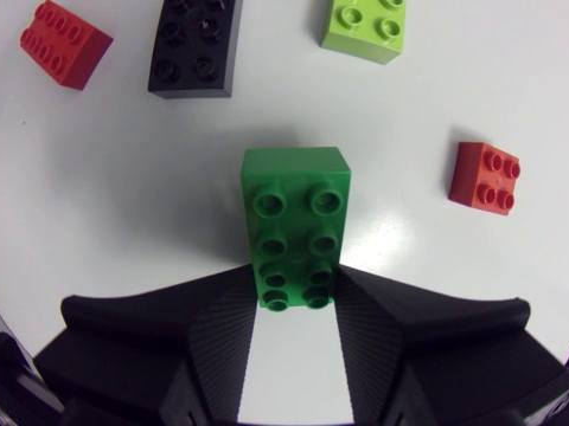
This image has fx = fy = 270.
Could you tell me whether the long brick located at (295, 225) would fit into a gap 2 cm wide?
nope
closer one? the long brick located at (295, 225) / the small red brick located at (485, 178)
The long brick is closest.
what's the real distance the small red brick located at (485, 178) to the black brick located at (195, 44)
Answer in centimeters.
Looks like 13.7 cm.
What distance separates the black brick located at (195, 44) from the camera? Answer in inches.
It's about 3.3 in away.
